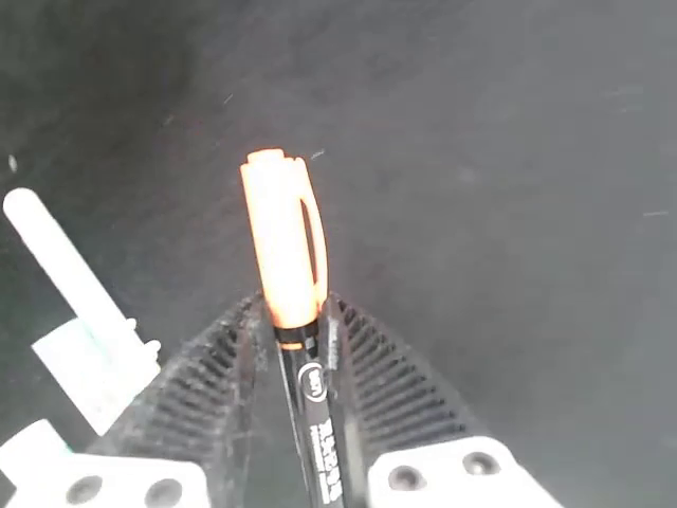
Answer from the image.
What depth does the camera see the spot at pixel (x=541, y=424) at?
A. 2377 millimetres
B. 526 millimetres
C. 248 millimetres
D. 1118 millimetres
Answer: C
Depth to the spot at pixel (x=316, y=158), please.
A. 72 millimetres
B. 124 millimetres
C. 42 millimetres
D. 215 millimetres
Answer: D
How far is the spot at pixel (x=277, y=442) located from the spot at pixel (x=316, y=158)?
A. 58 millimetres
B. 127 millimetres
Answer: B
